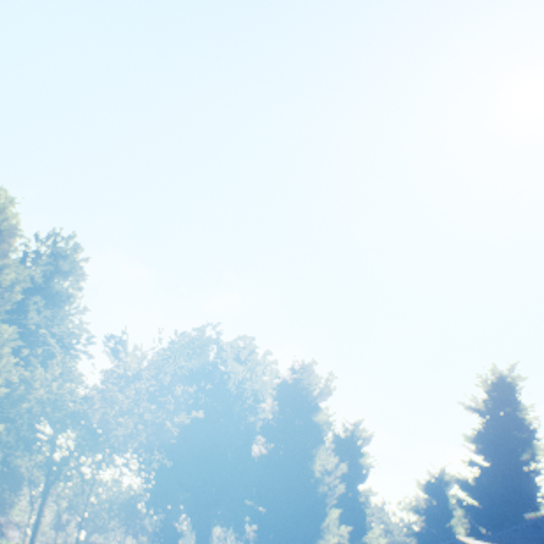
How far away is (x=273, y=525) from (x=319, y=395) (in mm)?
8000

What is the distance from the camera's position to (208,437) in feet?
185

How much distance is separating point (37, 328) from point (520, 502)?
1634 inches

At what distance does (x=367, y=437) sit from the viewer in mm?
59205

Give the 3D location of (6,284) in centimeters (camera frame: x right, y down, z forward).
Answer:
(-986, 59, 2002)

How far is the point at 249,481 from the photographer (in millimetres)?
63116

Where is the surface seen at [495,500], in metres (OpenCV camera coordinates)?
(18.66, 19.73, 47.40)

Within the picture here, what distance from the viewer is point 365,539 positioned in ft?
180

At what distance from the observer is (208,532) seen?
6312 cm

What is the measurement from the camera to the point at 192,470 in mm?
66570

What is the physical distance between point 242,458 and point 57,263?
103ft

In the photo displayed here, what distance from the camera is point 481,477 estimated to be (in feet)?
160

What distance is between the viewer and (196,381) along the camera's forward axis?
6022cm

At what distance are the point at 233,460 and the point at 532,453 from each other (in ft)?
93.0

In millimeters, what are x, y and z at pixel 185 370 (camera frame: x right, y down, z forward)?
(-9707, 11251, 60287)

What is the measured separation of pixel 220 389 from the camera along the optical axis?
63.6 metres
